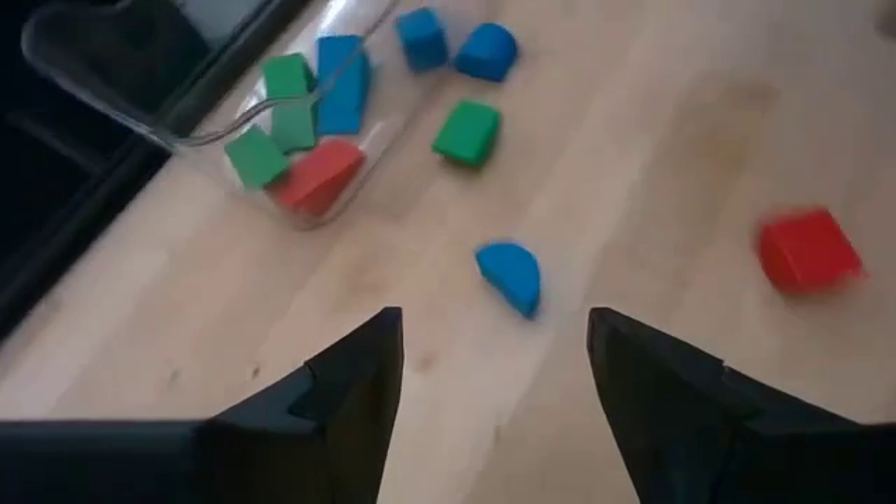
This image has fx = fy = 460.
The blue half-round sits 5 inches from the gripper's fingertips.
